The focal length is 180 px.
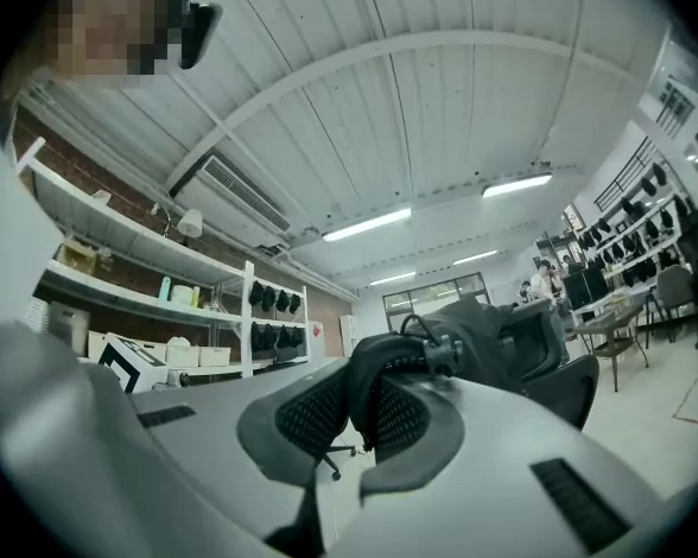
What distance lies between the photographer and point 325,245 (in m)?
3.335

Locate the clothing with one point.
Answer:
(480,329)

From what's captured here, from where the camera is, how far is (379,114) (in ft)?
4.109

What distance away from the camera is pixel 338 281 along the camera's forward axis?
4891 mm

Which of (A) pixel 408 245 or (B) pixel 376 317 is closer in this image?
(A) pixel 408 245

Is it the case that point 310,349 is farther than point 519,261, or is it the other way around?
point 519,261

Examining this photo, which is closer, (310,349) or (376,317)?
(310,349)

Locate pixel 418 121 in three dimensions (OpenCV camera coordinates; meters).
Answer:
(0.659, -1.528, 1.302)

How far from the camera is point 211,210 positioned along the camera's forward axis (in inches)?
64.71

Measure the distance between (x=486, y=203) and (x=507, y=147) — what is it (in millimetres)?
1214

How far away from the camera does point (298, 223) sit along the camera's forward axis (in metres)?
2.650

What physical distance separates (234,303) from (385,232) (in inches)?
105.05

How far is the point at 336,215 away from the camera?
2.585 meters

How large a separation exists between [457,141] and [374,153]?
3.221ft

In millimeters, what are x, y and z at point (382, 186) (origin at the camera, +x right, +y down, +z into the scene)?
(434, -1202, 2135)

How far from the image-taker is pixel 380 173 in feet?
6.350

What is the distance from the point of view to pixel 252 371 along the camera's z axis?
142.9 centimetres

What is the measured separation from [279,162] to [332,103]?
813 mm
